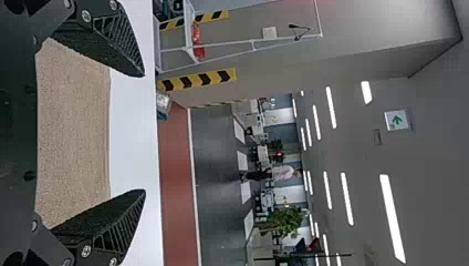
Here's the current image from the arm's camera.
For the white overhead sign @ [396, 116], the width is 10 inches.
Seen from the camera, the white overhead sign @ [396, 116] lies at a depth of 110 inches.
